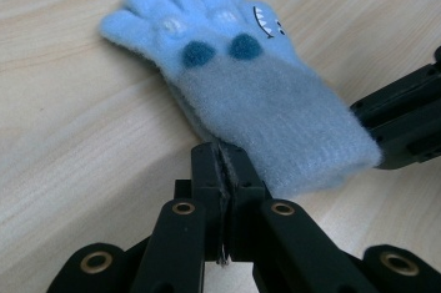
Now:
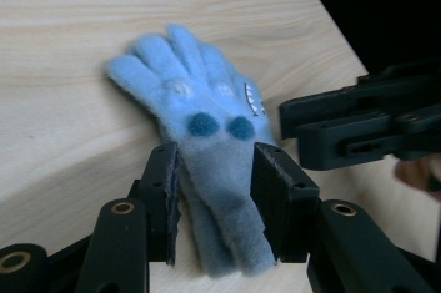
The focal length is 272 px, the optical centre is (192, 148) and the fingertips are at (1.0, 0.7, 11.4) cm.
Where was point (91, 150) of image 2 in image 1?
[101, 111]
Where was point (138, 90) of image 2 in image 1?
[128, 40]
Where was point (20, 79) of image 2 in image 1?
[25, 60]
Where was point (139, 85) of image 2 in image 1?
[129, 35]
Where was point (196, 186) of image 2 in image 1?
[202, 119]
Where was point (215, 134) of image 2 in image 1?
[211, 59]
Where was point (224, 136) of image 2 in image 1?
[224, 60]
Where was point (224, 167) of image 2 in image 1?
[231, 94]
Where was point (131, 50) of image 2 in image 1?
[122, 6]
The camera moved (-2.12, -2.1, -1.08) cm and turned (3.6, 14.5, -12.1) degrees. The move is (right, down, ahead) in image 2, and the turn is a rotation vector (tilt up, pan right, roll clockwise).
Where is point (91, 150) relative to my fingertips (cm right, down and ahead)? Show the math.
Match in image 1: (101, 111)
Lens distortion: small
With the camera's turn undone = (101, 111) rotated by (-3.6, -14.5, 12.1) degrees = (27, 97)
Disparity in x = 27 - 91 = -64 px
Pixels from centre = 27 - 192 = -165 px
Depth = (focal length * move right - pixels from centre * move ahead) / disparity = (272 * (-2.12) - (-165) * (-1.08)) / (-64) = (-576.64 - 178.2) / (-64) = -754.84 / (-64) = 11.8 cm
Right of the camera = (x - centre x) * depth / focal length = (91 - 192) * 11.8 / 272 = -4.4 cm
Down from the camera = (y - centre y) * depth / focal length = (150 - 148) * 11.8 / 272 = 0.1 cm
From the fingertips = (right, down, depth) - fingertips = (-4.4, 0.1, 11.8) - (1.0, 0.7, 11.4) = (-5.4, -0.6, 0.4) cm
Between the fingers? no
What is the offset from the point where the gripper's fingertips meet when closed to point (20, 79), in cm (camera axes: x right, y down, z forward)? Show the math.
Match in image 1: (25, 60)
Lens distortion: small
With the camera's turn undone = (25, 60) rotated by (-3.6, -14.5, 12.1) degrees = (-56, 15)
Disparity in x = -56 - 20 = -76 px
Pixels from centre = -56 - 192 = -248 px
Depth = (focal length * move right - pixels from centre * move ahead) / disparity = (272 * (-2.12) - (-248) * (-1.08)) / (-76) = (-576.64 - 267.84) / (-76) = -844.48 / (-76) = 11.1 cm
Right of the camera = (x - centre x) * depth / focal length = (20 - 192) * 11.1 / 272 = -7.0 cm
Down from the camera = (y - centre y) * depth / focal length = (79 - 148) * 11.1 / 272 = -2.8 cm
From the fingertips = (right, down, depth) - fingertips = (-7.0, -2.8, 11.1) - (1.0, 0.7, 11.4) = (-8.0, -3.5, -0.3) cm
Between the fingers? no
